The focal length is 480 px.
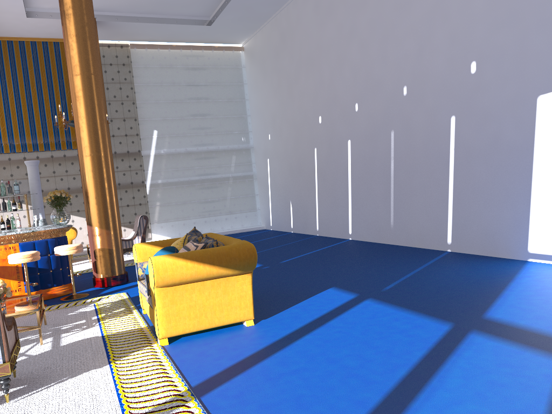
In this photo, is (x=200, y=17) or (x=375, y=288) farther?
(x=200, y=17)

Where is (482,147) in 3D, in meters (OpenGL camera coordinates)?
(2.85, 0.94, -6.94)

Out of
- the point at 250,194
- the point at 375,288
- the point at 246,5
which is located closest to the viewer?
the point at 375,288

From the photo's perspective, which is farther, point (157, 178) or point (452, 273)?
point (157, 178)

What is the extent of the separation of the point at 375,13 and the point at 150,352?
23.9ft

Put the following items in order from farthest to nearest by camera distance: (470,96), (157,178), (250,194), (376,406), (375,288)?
(250,194)
(157,178)
(470,96)
(375,288)
(376,406)

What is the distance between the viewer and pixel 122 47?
44.9ft

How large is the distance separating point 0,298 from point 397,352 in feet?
13.0

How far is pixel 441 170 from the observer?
776 centimetres

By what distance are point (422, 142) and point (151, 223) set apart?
867cm

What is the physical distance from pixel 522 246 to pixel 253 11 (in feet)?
29.5

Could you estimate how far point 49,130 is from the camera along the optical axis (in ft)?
41.9

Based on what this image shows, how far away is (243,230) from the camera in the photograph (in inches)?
581

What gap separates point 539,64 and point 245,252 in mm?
4436

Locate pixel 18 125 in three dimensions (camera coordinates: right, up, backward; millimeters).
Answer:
(-7000, 2264, -12476)

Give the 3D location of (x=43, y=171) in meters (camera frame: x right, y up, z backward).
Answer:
(-6.53, 1.09, -12.88)

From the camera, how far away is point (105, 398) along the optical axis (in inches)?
131

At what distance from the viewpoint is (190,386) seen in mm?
3416

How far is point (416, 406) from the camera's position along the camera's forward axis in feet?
9.17

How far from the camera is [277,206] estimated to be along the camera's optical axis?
1400 centimetres

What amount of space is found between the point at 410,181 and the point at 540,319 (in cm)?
465

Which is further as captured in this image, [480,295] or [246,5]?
[246,5]

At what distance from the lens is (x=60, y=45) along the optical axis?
12871mm
